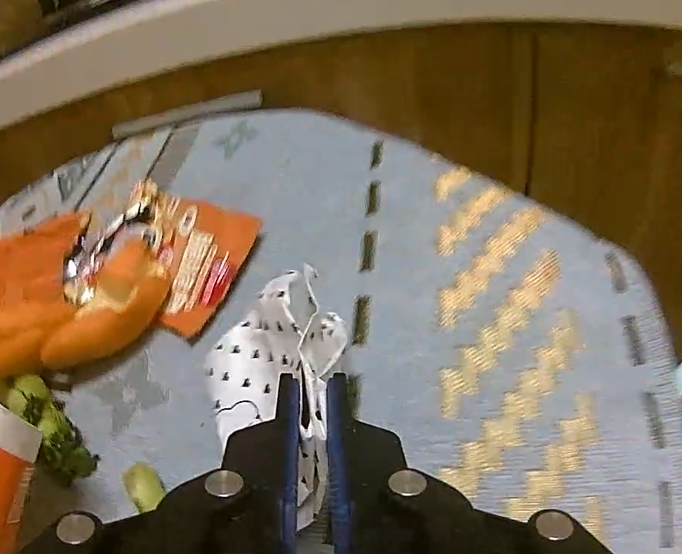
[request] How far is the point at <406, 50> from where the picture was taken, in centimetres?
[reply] 34.0
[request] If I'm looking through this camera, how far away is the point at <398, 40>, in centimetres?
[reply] 33.4
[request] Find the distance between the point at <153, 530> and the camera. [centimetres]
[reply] 6.5
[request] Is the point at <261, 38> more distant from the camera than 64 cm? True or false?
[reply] False
